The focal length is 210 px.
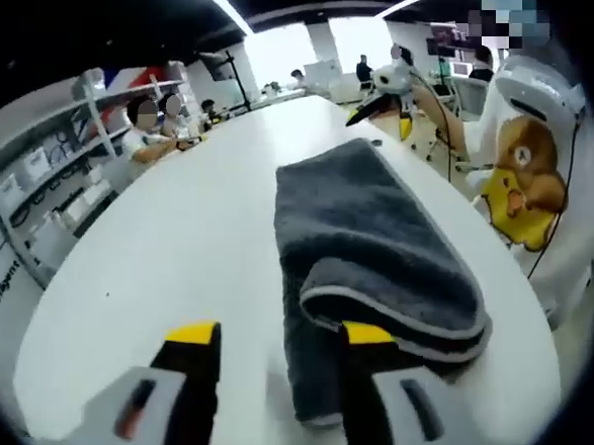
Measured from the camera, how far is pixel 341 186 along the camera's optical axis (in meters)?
0.265

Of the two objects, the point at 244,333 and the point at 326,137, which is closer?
the point at 244,333

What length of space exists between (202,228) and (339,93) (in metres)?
6.034

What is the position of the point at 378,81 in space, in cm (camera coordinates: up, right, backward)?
(31.1, 18.4, -36.8)

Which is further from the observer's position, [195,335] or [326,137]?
[326,137]

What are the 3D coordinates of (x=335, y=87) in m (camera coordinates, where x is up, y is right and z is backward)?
(3.694, 1.092, -4.911)

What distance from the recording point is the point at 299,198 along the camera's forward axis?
26.6cm

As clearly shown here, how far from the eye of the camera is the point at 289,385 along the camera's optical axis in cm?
12.8

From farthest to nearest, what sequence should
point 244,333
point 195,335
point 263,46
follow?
1. point 263,46
2. point 244,333
3. point 195,335

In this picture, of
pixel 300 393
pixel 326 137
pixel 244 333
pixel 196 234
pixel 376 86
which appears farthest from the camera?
pixel 326 137

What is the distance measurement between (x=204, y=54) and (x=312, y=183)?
2.038 metres

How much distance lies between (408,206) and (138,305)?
0.367 metres

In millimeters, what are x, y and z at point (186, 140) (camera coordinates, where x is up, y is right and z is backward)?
(498, -654, -1081)

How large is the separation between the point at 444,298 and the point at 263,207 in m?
0.283

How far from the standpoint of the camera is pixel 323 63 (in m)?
4.497

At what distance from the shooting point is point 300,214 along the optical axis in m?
0.234

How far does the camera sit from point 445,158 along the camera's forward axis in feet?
7.339

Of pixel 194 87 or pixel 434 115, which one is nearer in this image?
pixel 434 115

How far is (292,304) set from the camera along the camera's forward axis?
168 millimetres

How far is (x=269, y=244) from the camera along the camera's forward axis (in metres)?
0.266

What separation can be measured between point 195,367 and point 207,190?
453 mm

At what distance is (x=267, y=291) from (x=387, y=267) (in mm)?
122

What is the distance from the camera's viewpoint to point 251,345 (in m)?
0.162
